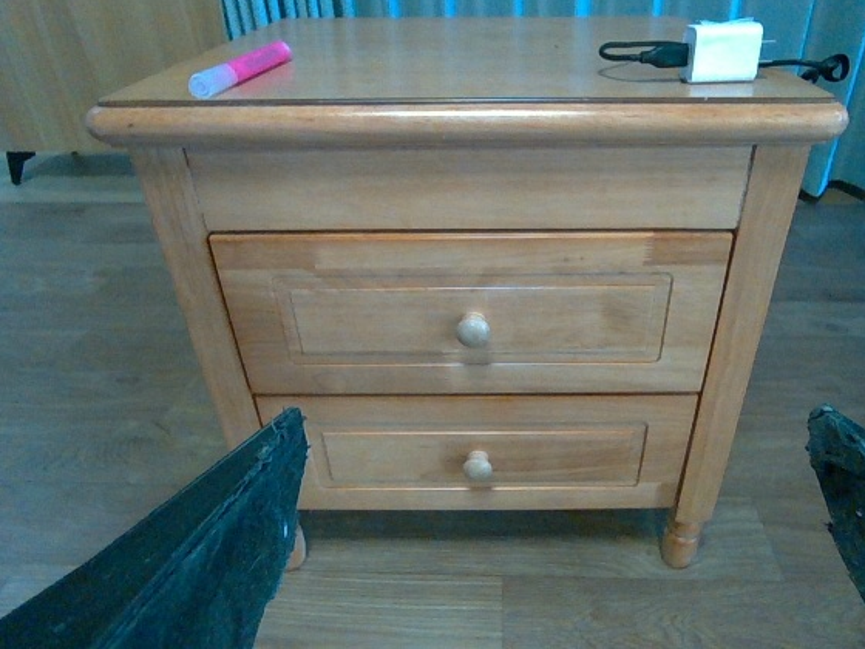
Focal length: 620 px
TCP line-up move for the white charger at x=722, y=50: Right by 5.7 inches / up by 0.0 inches
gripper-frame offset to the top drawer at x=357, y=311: Left by 4.5 inches / down by 7.2 inches / forward by 12.6 inches
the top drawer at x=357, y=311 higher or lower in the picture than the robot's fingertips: Higher
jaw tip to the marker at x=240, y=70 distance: 16.0 inches
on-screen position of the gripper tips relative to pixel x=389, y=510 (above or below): Above
